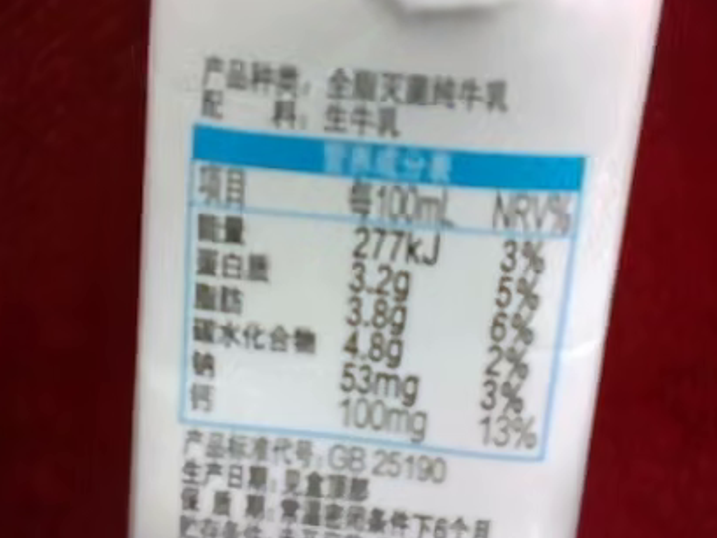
<question>depth check: pixel [37, 27] vs pixel [589, 207], which is farther</question>
<answer>Pixel [37, 27].</answer>
<question>Checking: how far is pixel [703, 358] from my camera right now? [m]</question>
<answer>0.161 meters.</answer>
<question>is pixel [638, 174] closer than 0.06 meters to the camera</question>
<answer>No.</answer>
